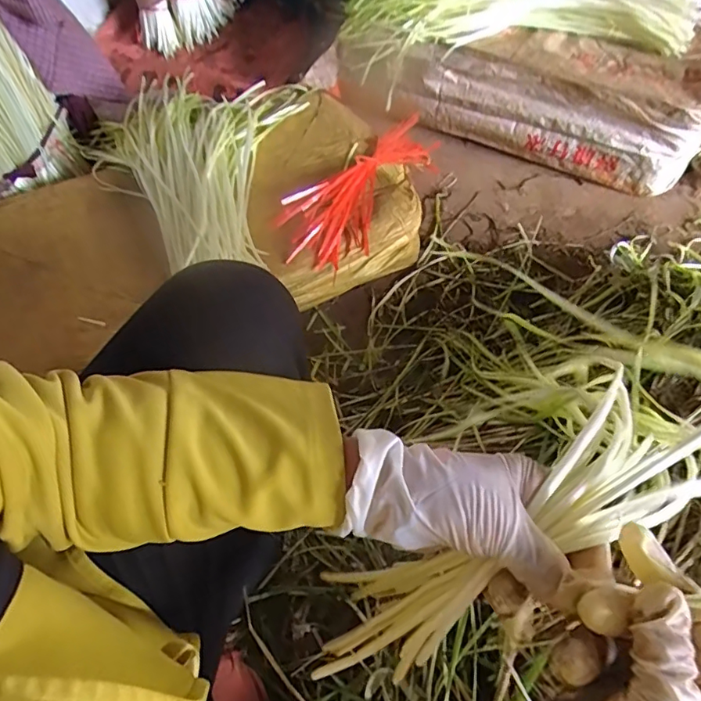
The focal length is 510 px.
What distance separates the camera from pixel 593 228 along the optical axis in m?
0.885

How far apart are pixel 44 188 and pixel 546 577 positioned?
2.880 ft

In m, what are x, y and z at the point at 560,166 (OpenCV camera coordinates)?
(0.379, -0.333, 0.924)

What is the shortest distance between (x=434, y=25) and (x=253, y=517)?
924mm

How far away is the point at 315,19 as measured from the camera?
1323 millimetres

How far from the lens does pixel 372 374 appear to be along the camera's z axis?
746mm

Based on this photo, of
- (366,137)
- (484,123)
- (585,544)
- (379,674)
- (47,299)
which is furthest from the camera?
(484,123)

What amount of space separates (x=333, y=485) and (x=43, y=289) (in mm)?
619

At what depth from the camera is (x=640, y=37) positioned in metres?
0.872

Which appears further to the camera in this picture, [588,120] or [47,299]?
[588,120]

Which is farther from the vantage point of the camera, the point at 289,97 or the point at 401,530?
the point at 289,97

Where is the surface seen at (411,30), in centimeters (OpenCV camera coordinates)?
(10.7, -55.9, 89.1)

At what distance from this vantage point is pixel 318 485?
0.912 feet

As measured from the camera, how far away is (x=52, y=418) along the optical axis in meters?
0.261

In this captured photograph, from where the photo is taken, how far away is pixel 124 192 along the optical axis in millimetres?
793

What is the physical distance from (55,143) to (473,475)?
37.60 inches

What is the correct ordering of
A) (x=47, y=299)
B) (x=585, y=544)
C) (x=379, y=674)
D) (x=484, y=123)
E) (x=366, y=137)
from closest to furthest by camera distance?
(x=585, y=544), (x=379, y=674), (x=47, y=299), (x=366, y=137), (x=484, y=123)

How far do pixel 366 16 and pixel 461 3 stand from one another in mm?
168

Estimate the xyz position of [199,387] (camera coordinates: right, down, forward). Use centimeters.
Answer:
(-9.1, 2.2, 30.7)

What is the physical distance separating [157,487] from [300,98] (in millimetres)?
757

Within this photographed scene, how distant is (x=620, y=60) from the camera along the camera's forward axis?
0.867 meters

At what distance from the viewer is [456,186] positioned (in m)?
0.951

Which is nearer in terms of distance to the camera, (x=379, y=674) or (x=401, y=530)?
(x=401, y=530)
